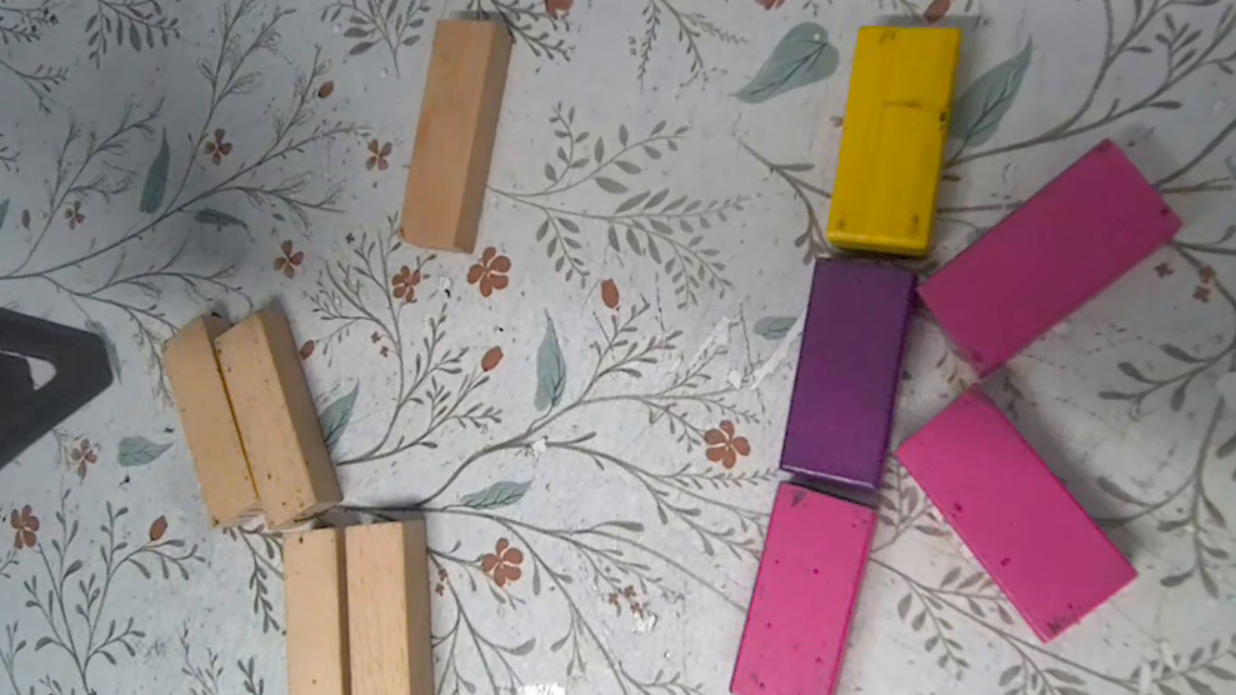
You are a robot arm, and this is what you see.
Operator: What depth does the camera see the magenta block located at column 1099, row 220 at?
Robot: 22.2 centimeters
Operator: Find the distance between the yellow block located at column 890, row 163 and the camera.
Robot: 24.1 centimeters
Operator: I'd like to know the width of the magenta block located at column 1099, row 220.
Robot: 3.0 centimeters
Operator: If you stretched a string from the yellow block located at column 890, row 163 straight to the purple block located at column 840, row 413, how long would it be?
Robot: 6.8 centimeters
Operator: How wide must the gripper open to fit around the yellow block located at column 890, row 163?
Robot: 2.8 centimeters
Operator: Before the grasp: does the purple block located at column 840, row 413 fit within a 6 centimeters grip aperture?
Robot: Yes
